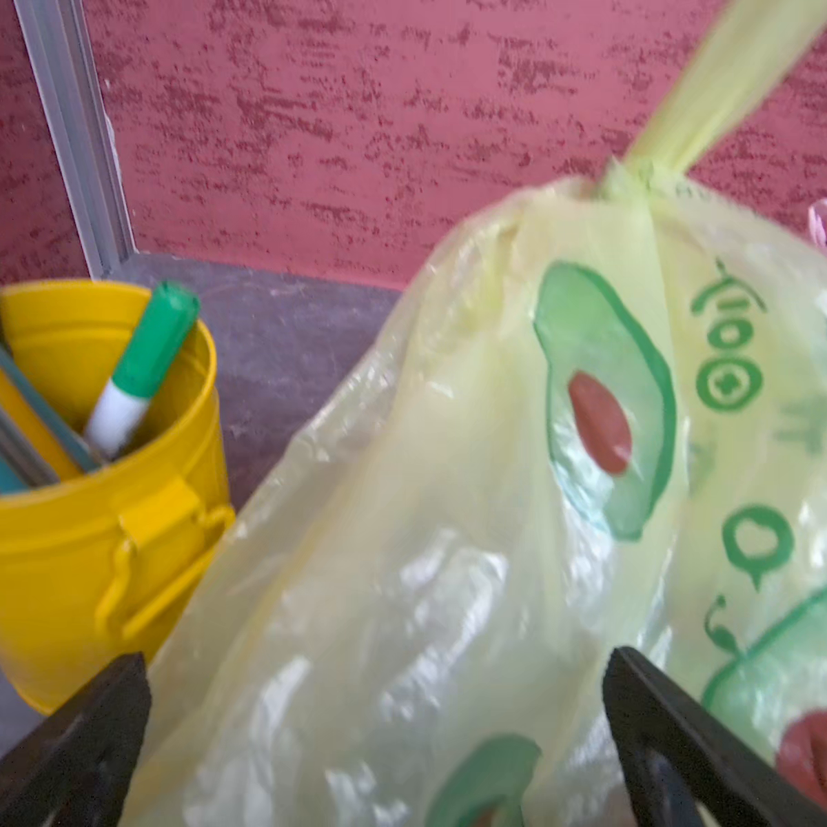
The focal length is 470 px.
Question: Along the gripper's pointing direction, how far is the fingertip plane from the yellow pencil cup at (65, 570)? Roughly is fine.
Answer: That'd be 0.02 metres.

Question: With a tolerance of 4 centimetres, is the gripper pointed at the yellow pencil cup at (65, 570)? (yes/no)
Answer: no

